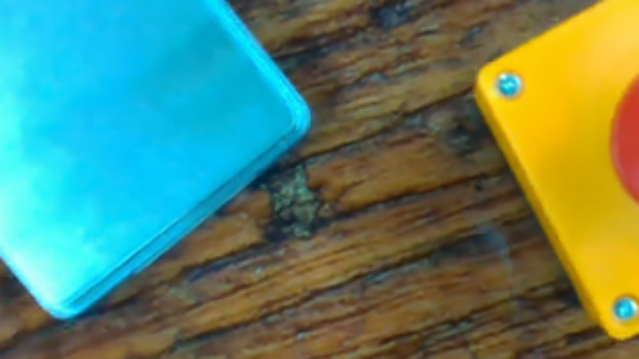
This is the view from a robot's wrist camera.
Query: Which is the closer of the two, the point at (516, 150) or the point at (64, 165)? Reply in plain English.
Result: In this photo, of the point at (516, 150) and the point at (64, 165), the one closer to the camera is the point at (516, 150).
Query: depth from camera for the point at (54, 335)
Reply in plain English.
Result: Along the camera's viewing axis, the point at (54, 335) is 31.8 cm out.
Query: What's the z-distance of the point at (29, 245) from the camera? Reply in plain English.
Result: From the lens, the point at (29, 245) is about 30.5 cm away.
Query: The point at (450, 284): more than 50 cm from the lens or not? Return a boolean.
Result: false
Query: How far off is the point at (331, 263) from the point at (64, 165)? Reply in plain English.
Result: The estimated distance from the point at (331, 263) to the point at (64, 165) is 9.1 cm.
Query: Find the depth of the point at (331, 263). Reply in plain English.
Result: In camera coordinates, the point at (331, 263) has a depth of 30.8 cm.
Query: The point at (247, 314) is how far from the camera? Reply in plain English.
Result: The depth at the point at (247, 314) is 31.1 cm.
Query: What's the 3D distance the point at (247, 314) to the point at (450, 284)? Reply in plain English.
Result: The segment joining the point at (247, 314) and the point at (450, 284) has a length of 6.9 cm.
